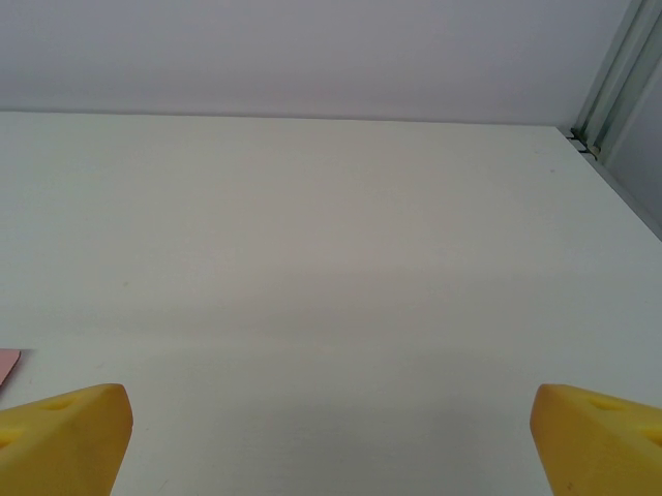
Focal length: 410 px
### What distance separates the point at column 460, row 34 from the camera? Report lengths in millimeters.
402 millimeters

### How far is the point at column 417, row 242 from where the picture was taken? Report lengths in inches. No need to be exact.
11 inches

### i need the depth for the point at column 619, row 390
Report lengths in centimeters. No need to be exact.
20 centimeters

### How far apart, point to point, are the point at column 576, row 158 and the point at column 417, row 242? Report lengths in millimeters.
203 millimeters

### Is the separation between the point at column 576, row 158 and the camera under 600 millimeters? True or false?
true

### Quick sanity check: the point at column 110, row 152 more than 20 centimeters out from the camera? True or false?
true

